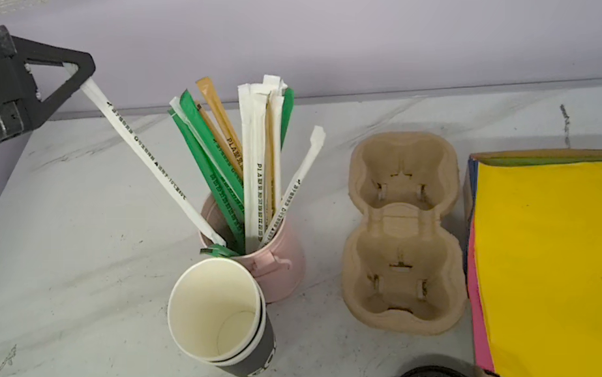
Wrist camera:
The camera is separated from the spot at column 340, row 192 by 58.4 centimetres.
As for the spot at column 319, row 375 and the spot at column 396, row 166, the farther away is the spot at column 396, row 166.
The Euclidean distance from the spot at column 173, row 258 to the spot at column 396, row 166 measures 29.8 centimetres.
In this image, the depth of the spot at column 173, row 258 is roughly 57.1 centimetres.
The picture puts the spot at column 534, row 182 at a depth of 49.6 centimetres.
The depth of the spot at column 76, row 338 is 53.1 centimetres.
